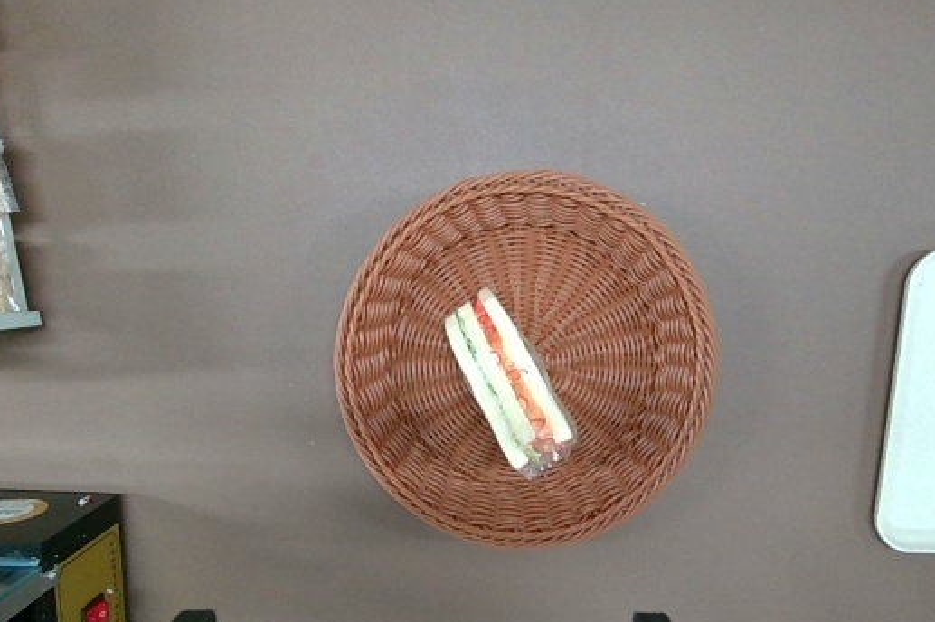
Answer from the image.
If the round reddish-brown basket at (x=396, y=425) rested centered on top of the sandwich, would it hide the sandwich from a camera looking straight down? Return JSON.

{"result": "yes"}

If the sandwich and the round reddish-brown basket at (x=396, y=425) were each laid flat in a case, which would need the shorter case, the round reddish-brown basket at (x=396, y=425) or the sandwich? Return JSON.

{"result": "the sandwich"}

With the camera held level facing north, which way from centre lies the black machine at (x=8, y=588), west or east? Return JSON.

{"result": "west"}

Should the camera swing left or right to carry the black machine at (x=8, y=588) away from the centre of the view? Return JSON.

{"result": "right"}

